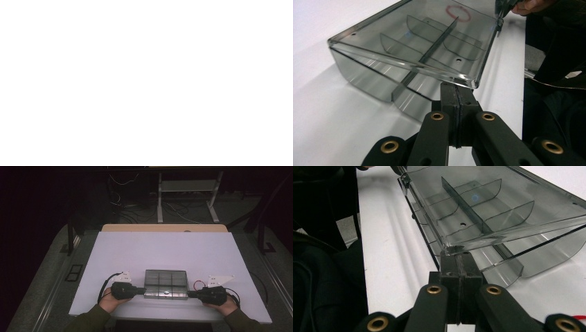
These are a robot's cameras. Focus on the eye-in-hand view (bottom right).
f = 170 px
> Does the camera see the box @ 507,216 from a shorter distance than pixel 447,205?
yep
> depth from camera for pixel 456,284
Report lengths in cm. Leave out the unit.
7.5
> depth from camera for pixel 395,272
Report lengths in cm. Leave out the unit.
18.4
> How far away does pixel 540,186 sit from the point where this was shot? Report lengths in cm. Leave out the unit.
16.1
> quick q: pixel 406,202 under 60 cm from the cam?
yep
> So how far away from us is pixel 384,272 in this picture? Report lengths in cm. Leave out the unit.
18.7
